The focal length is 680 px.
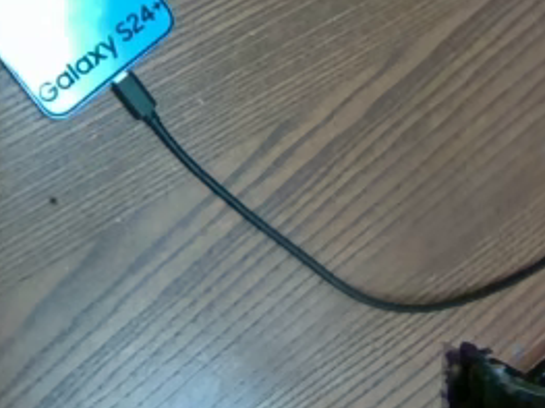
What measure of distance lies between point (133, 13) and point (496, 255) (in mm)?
250

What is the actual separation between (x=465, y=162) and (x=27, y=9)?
9.84 inches

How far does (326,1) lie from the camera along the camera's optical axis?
34.6cm

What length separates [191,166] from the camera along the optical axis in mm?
325

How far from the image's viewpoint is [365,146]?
36.8cm

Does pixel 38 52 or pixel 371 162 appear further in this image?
pixel 371 162

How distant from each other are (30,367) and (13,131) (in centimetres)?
11.1

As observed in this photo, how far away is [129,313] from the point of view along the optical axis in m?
0.33

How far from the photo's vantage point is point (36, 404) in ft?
1.02

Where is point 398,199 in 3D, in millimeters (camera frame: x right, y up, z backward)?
(65, 3, -382)

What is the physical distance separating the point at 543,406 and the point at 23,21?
0.26m

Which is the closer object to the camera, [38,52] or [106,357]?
[38,52]

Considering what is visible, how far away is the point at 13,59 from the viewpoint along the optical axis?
0.904ft

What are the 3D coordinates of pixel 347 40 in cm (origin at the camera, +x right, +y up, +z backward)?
(3.7, 8.5, -35.4)

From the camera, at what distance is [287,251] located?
1.173ft

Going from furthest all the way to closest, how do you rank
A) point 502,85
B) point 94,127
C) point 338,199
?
point 502,85 > point 338,199 > point 94,127

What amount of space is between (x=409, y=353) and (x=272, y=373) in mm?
82

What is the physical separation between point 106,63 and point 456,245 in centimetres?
22.2

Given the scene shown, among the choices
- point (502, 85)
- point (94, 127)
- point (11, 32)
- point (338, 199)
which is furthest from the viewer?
point (502, 85)

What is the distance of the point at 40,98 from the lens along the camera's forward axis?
0.929 ft

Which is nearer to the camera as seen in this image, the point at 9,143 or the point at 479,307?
the point at 9,143

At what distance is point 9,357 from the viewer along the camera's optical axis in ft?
0.99

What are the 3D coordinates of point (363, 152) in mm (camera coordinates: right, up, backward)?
(46, 28, -368)
